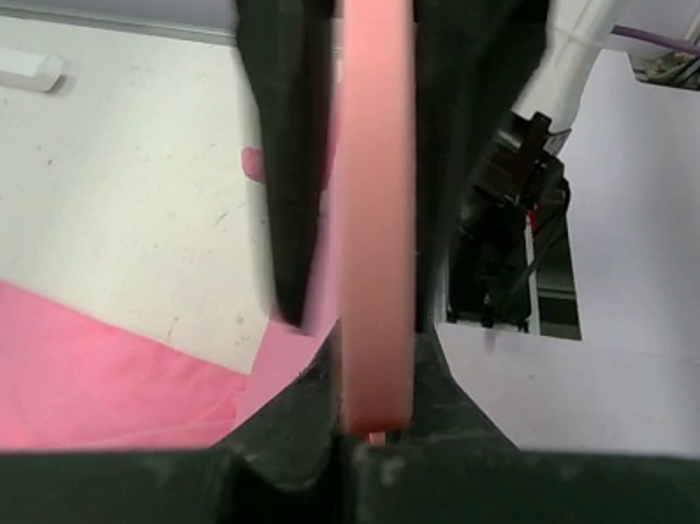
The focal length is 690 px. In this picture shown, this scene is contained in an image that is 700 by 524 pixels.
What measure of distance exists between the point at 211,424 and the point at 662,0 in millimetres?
637

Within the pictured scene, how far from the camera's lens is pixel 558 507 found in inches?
1.26

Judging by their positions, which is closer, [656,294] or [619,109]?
[656,294]

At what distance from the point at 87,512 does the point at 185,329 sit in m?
0.520

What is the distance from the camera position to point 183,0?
0.785 m

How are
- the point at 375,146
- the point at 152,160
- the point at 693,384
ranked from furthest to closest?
the point at 152,160 > the point at 693,384 > the point at 375,146

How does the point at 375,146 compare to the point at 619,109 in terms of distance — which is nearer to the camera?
the point at 375,146

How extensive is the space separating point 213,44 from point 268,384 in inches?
15.83

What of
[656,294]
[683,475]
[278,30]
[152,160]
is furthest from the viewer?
[152,160]

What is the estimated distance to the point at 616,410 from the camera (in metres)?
0.524

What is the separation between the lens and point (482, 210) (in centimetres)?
55.7

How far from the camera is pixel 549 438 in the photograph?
0.505 meters

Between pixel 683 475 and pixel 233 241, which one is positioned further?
pixel 233 241

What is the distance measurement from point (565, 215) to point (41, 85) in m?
0.510

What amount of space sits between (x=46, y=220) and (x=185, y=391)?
0.661 feet

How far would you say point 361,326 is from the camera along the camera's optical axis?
67 mm

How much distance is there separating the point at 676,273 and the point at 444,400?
23.15 inches

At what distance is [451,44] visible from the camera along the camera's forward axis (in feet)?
0.298

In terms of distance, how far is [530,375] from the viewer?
0.536 meters

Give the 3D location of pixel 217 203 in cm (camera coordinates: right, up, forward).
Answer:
(-11.4, 5.2, 61.6)

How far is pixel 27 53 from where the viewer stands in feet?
2.234

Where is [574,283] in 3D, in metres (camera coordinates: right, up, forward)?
(0.199, -0.019, 0.596)

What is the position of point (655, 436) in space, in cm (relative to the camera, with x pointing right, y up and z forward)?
(23.6, -13.5, 51.3)
